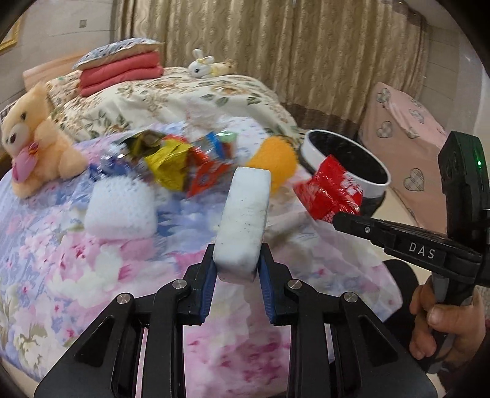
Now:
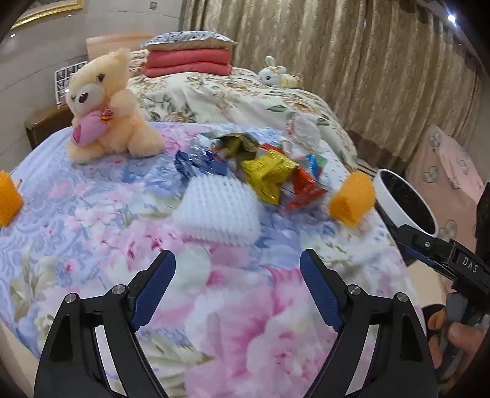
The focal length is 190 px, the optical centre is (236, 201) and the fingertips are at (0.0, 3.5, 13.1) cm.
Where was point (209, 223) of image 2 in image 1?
[109, 223]
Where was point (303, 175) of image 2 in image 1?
[198, 155]
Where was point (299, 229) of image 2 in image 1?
[207, 209]
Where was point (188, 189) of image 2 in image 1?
[92, 196]
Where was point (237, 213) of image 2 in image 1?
[124, 208]
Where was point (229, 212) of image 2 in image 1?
[119, 209]
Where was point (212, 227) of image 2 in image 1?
[112, 226]
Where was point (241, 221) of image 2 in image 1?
[130, 215]
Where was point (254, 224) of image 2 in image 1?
[144, 214]
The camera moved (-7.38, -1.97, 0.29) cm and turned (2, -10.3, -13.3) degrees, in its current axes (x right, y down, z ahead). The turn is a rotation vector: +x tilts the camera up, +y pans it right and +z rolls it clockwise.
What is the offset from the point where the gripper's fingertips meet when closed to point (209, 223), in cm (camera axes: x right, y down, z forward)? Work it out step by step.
In image 1: (109, 223)
Lens distortion: too large to triangulate
Depth by eye ≈ 16.6 cm
Right of the camera = (x - centre x) * depth / focal length = (209 - 236) * 16.6 / 190 = -2.4 cm
Down from the camera = (y - centre y) * depth / focal length = (223 - 201) * 16.6 / 190 = 1.9 cm
Offset = (right, down, depth) - fingertips = (-2.4, 1.9, 16.6) - (0.0, 3.5, 13.1) = (-2.4, -1.6, 3.5) cm
Would closing now pinch that exact spot? no
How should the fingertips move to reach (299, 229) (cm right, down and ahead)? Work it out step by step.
In image 1: (207, 209)
Lens distortion: small
With the camera's turn undone = (207, 209) rotated by (-2, 10.3, 13.3) degrees = (239, 213)
Disparity in x = 239 - 299 = -60 px
Pixels from centre = 239 - 236 = 3 px
Depth = (focal length * move right - pixels from centre * move ahead) / disparity = (190 * (-7.38) - 3 * 0.29) / (-60) = (-1402.2 - 0.87) / (-60) = -1403.07 / (-60) = 23.4 cm
Right of the camera ≈ 8.3 cm
Down from the camera ≈ 3.6 cm
Offset = (right, down, depth) - fingertips = (8.3, 3.6, 23.4) - (0.0, 3.5, 13.1) = (8.3, 0.1, 10.3) cm
Would closing now pinch that exact spot? no
